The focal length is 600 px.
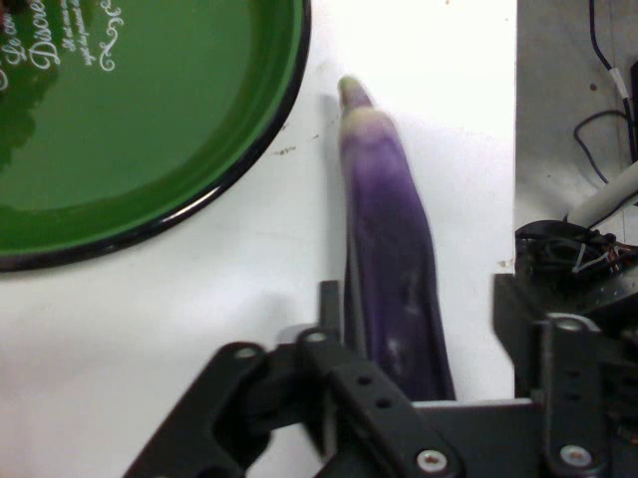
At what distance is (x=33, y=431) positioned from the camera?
0.211 meters

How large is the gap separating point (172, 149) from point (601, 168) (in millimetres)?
817

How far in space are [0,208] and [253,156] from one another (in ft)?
0.324

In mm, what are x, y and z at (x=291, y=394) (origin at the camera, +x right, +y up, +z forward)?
(-6, -36, 139)

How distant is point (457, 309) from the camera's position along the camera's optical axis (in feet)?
0.811

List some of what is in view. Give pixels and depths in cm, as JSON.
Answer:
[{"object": "green plate", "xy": [150, 149], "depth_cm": 25.1}, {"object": "eggplant", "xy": [390, 249], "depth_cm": 21.5}]

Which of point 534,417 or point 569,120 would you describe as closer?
point 534,417

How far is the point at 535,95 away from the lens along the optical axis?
0.937m

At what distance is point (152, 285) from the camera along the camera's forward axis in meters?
0.233

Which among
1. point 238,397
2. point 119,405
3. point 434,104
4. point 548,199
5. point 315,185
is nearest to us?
point 238,397

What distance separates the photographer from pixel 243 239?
0.244m

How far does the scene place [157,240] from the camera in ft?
0.785

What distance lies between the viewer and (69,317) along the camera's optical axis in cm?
22.5

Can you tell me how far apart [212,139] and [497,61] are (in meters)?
0.142

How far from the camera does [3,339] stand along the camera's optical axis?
0.220 meters

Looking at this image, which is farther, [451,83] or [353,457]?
[451,83]

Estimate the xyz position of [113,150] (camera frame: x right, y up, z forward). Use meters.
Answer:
(-0.085, 0.036, 0.249)

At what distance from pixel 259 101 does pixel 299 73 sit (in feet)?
0.065
